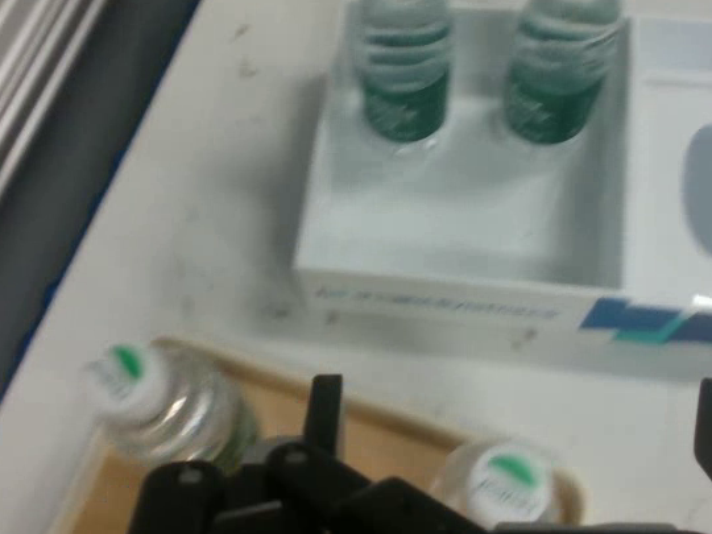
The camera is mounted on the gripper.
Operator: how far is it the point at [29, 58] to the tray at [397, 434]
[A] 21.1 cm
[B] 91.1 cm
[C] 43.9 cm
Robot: [C]
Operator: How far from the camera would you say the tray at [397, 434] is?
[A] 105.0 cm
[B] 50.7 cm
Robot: [B]
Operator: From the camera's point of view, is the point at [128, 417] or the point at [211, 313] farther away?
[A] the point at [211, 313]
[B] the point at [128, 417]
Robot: [A]
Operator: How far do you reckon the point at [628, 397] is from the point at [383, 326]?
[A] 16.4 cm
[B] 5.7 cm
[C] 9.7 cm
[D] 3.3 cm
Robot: [A]
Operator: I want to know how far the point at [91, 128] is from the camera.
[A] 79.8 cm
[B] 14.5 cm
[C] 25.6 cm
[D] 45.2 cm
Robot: [A]
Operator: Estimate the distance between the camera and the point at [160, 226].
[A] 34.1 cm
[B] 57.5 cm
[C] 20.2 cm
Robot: [B]
